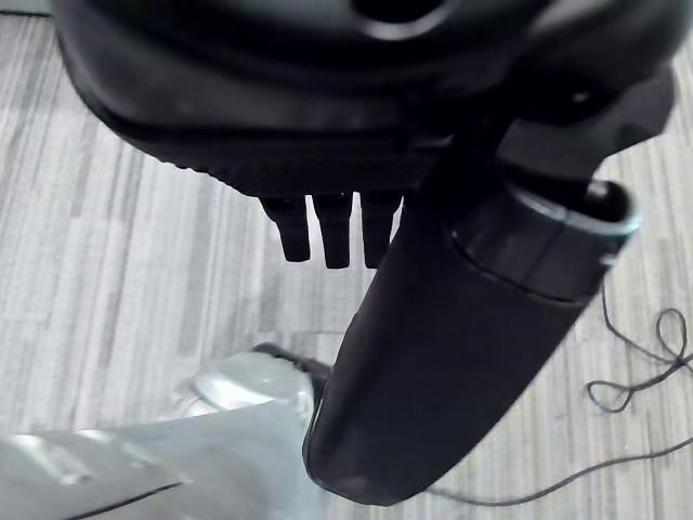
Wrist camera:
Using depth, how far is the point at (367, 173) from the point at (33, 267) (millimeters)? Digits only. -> 735
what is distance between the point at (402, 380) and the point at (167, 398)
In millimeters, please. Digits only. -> 632
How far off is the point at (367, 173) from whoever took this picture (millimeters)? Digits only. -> 61
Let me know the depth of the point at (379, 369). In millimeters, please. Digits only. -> 61
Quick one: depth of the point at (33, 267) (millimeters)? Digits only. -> 545
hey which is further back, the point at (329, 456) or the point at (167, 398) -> point at (167, 398)
